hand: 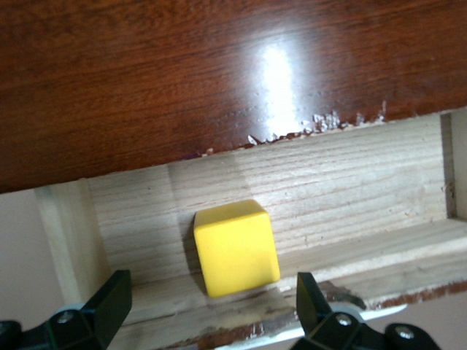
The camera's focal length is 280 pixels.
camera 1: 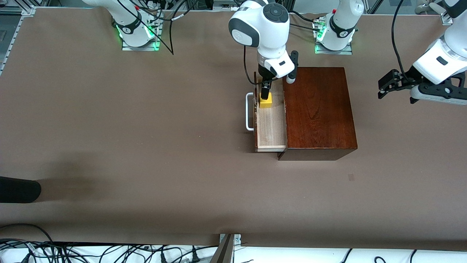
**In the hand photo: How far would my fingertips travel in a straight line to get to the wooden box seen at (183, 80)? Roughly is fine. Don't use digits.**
eleven centimetres

